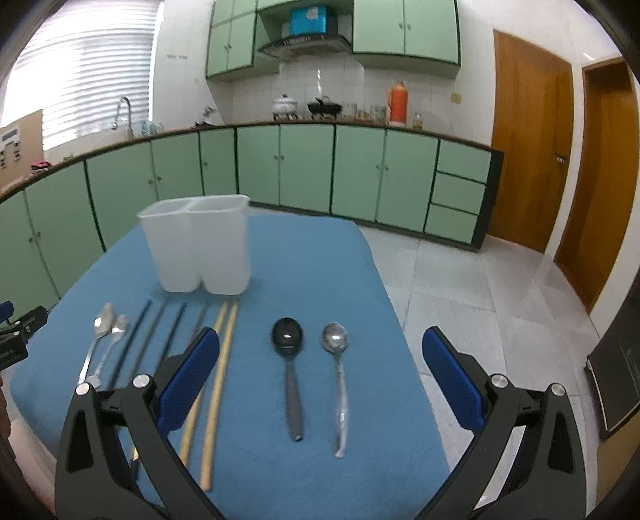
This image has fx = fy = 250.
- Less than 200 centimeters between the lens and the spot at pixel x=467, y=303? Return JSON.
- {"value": true}
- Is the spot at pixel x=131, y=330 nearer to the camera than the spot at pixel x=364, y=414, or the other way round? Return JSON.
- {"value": "spot at pixel x=364, y=414"}
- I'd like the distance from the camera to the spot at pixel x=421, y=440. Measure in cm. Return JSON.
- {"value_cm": 15.8}
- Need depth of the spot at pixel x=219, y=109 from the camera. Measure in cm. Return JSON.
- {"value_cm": 209.9}
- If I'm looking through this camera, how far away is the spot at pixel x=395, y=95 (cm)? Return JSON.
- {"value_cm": 130.7}
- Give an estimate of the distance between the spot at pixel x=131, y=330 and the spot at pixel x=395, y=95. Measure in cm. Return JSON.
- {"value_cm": 176.6}
